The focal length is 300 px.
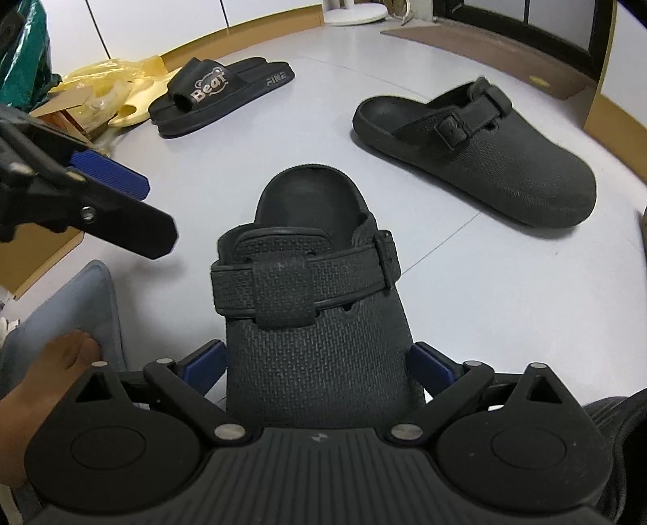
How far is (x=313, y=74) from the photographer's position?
19.65 inches

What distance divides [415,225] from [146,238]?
225mm

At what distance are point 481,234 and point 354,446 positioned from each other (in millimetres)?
253

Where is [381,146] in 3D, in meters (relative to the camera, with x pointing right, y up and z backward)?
(0.066, 0.140, -0.305)

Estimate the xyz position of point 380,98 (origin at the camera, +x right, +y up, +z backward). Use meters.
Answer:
(0.074, 0.220, -0.326)

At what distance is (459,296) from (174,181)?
0.363 metres

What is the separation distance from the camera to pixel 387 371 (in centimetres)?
12.6

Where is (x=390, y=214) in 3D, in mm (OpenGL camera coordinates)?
(64, 56, -273)

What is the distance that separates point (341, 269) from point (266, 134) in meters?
0.328

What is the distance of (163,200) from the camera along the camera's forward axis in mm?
337

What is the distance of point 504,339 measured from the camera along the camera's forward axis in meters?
0.196

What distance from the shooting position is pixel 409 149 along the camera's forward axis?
280mm

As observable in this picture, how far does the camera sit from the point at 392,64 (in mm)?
500

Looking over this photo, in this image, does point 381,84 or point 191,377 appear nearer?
point 191,377

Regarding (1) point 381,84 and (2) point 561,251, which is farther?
(1) point 381,84

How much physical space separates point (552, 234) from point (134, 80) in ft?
2.629

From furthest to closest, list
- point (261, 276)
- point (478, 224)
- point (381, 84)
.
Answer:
point (381, 84)
point (478, 224)
point (261, 276)

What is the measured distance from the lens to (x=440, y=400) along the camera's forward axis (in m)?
0.068

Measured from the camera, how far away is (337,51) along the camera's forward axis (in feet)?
1.924

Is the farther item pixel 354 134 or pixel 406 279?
pixel 354 134

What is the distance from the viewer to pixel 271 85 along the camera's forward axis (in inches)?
18.16

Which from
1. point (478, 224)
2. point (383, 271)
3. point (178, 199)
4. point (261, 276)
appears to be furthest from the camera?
point (178, 199)

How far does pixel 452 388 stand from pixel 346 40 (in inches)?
35.10
